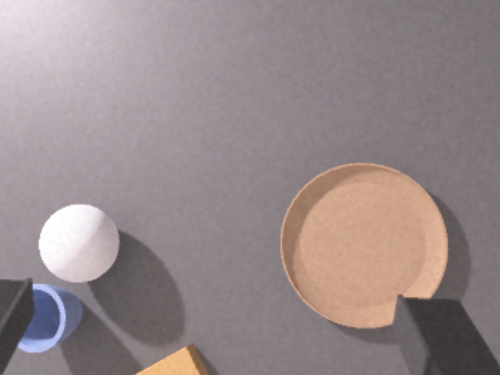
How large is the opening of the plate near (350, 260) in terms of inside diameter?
about 13cm
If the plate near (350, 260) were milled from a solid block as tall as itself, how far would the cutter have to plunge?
about 1cm
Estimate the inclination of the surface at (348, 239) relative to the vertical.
about 90 deg
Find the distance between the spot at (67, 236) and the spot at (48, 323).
about 11cm
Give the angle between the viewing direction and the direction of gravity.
about 13 deg
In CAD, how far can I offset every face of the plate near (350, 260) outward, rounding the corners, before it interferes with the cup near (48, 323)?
about 18cm
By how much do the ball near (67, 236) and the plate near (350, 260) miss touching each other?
about 14cm
